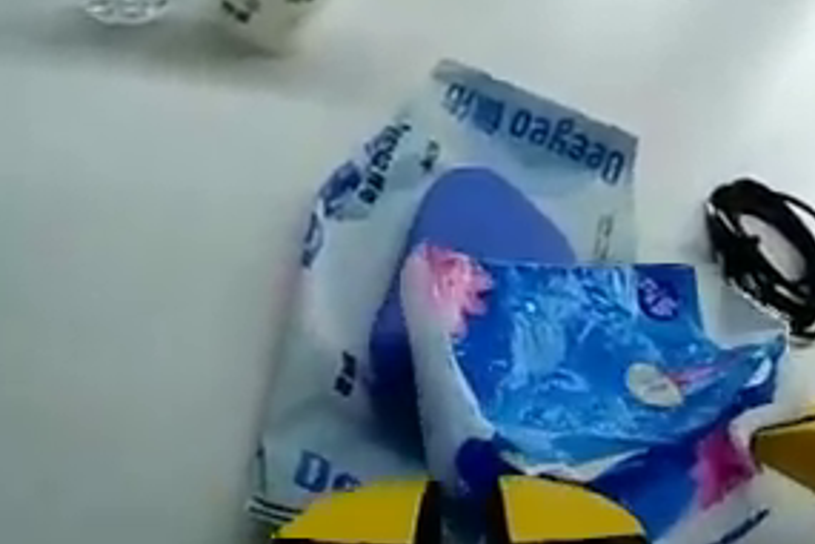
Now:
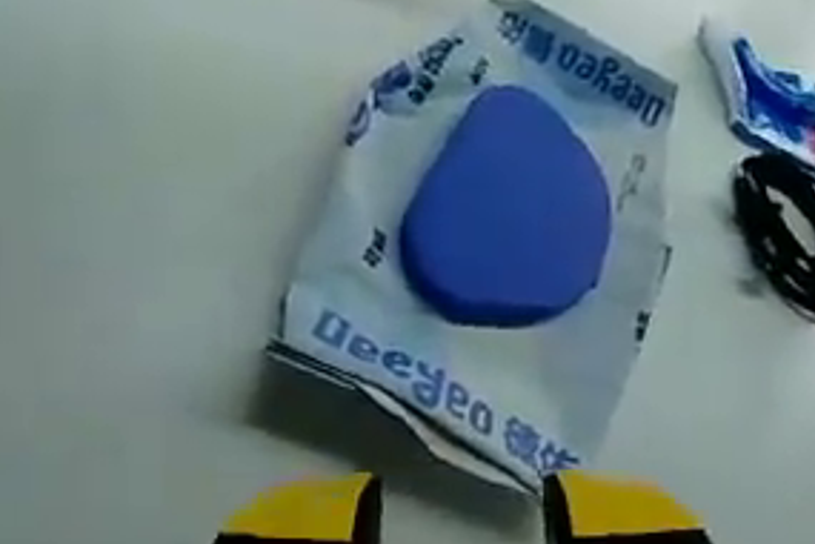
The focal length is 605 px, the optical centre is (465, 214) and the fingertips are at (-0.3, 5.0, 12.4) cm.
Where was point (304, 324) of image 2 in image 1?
[284, 475]
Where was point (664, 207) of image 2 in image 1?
[637, 265]
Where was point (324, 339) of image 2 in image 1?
[306, 485]
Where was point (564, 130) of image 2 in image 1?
[525, 204]
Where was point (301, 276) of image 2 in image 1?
[274, 423]
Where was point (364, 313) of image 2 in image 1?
[343, 447]
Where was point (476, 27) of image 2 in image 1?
[421, 108]
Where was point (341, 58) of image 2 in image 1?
[287, 165]
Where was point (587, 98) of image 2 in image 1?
[545, 165]
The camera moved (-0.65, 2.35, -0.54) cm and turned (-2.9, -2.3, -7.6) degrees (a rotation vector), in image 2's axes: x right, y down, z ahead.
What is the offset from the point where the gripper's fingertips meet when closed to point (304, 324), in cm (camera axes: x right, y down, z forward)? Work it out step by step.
In image 1: (284, 475)
Lens distortion: too large to triangulate
Depth ~ 14.9 cm
Right of the camera ~ -4.1 cm
Down from the camera ~ 2.8 cm
From the fingertips = (right, down, depth) - fingertips = (-4.1, 2.8, 14.9) - (-0.3, 5.0, 12.4) = (-3.8, -2.2, 2.5) cm
Between the fingers? no
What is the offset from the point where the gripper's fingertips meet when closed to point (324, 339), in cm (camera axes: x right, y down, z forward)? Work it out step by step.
In image 1: (306, 485)
Lens distortion: too large to triangulate
Depth ~ 14.9 cm
Right of the camera ~ -3.6 cm
Down from the camera ~ 3.2 cm
From the fingertips = (right, down, depth) - fingertips = (-3.6, 3.2, 14.9) - (-0.3, 5.0, 12.4) = (-3.3, -1.8, 2.5) cm
Between the fingers? no
